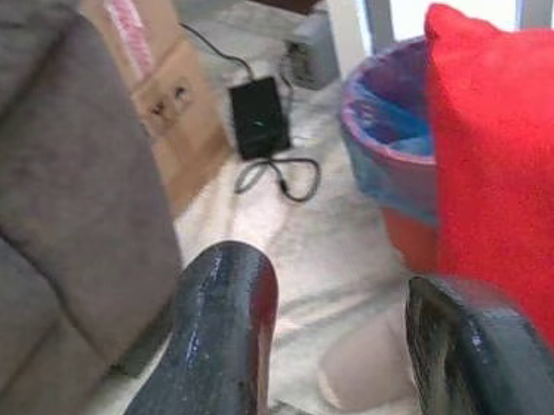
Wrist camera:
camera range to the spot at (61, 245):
66 centimeters
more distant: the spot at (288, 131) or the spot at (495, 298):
the spot at (288, 131)
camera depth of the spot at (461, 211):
39 centimeters
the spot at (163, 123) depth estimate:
100 centimeters
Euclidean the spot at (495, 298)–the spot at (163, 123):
96 centimeters
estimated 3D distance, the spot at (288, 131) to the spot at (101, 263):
53 centimeters
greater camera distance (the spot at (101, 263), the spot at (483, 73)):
the spot at (101, 263)
